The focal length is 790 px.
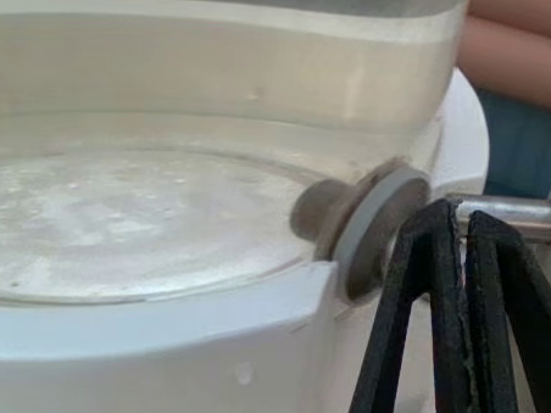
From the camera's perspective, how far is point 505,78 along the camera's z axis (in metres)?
1.111

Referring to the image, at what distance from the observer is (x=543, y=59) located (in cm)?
107.3

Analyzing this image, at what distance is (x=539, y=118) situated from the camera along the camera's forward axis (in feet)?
3.807

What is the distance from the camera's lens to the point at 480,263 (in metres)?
0.113
